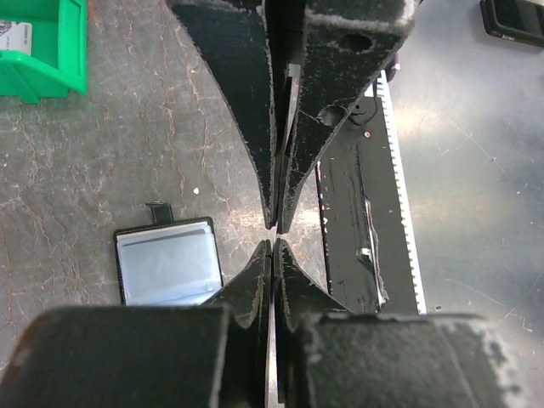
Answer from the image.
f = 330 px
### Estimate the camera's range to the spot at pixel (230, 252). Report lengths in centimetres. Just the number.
37.8

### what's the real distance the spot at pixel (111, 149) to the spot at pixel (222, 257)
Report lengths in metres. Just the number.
0.174

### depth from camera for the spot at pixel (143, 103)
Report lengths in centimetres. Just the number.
39.4

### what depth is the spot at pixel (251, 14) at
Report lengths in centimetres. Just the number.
6.8

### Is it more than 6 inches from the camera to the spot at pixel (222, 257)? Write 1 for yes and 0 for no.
1

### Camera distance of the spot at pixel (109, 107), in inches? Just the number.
15.0

